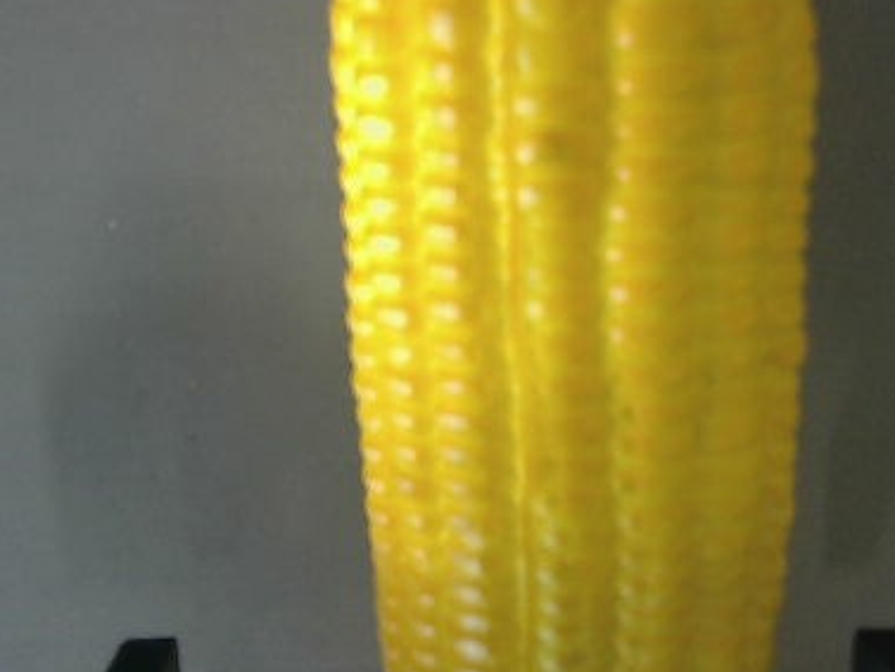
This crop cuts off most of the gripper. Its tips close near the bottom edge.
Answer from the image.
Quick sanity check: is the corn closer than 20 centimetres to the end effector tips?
yes
